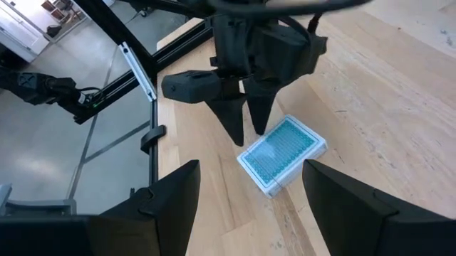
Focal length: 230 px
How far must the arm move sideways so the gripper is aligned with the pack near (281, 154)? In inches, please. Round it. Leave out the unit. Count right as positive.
2
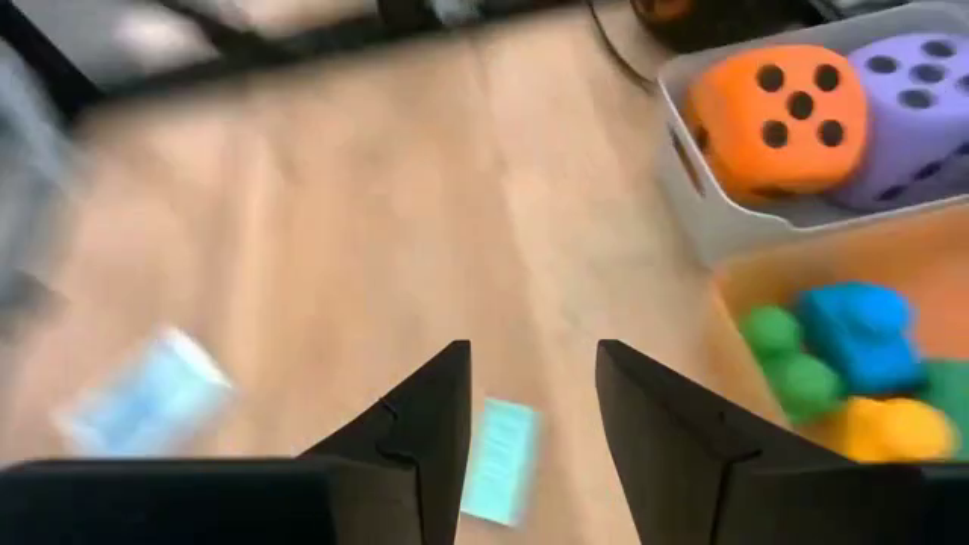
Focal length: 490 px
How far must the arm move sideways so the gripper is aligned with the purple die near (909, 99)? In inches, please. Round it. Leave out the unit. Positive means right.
9
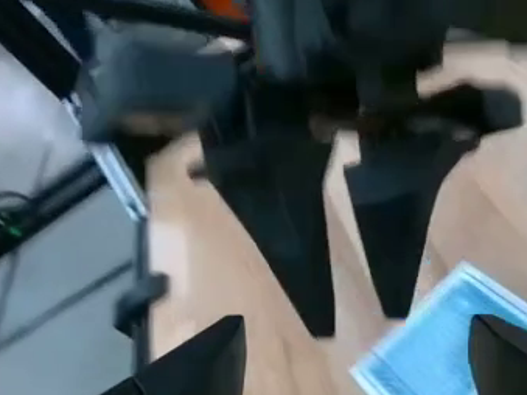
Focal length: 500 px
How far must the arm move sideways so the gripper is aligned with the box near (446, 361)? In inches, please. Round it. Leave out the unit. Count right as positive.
2
